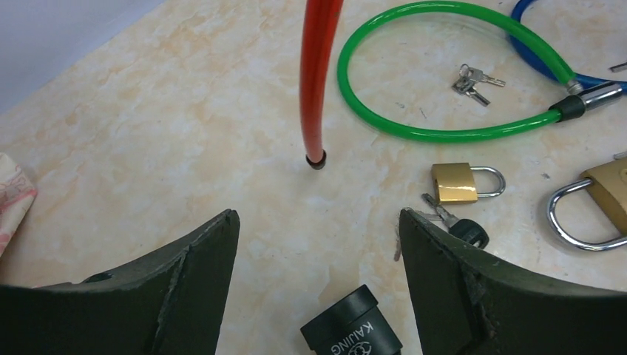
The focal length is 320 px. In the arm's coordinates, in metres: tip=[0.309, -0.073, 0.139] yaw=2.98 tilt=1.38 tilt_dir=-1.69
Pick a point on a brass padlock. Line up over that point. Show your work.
Brass padlock: pixel (453, 179)
Going straight down, the gripper lands at: (349, 276)
Offset right in the image ≈ 0.093 m
Offset up in the image ≈ 0.075 m
Image right, in the arm's axes = (cos(yaw), sin(yaw)) = (cos(2.98), sin(2.98)) = (-0.987, 0.161)
Image up, in the arm's axes = (-sin(yaw), cos(yaw)) = (-0.161, -0.987)
Move = offset right × image right + offset up × image up = 0.093 × (-0.987, 0.161) + 0.075 × (-0.161, -0.987) = (-0.104, -0.059) m
New position = tip + move = (0.309, -0.073) + (-0.104, -0.059) = (0.205, -0.132) m
Distance to move = √((-0.104)² + (-0.059)²) = 0.120 m
Lined up already (within 0.02 m)? 0.120 ≥ 0.02, so no
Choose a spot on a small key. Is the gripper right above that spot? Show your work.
Small key: pixel (469, 72)
Going straight down, the gripper lands at: (349, 276)
Offset right in the image ≈ 0.136 m
Offset up in the image ≈ 0.205 m
Image right, in the arm's axes = (cos(yaw), sin(yaw)) = (cos(2.98), sin(2.98)) = (-0.987, 0.161)
Image up, in the arm's axes = (-sin(yaw), cos(yaw)) = (-0.161, -0.987)
Move = offset right × image right + offset up × image up = 0.136 × (-0.987, 0.161) + 0.205 × (-0.161, -0.987) = (-0.167, -0.180) m
New position = tip + move = (0.309, -0.073) + (-0.167, -0.180) = (0.142, -0.253) m
Distance to move = √((-0.167)² + (-0.180)²) = 0.246 m
Lined up (within 0.02 m)? 0.246 ≥ 0.02, so no
